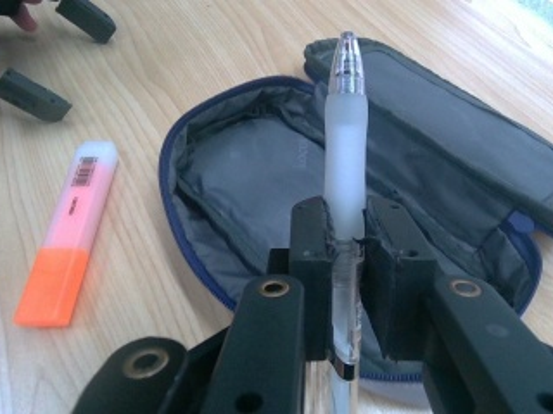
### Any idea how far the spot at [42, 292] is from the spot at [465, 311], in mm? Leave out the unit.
208

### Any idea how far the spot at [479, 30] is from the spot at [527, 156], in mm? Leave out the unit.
200

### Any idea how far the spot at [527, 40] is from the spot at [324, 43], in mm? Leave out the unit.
221

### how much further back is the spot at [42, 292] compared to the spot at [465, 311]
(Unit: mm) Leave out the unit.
142

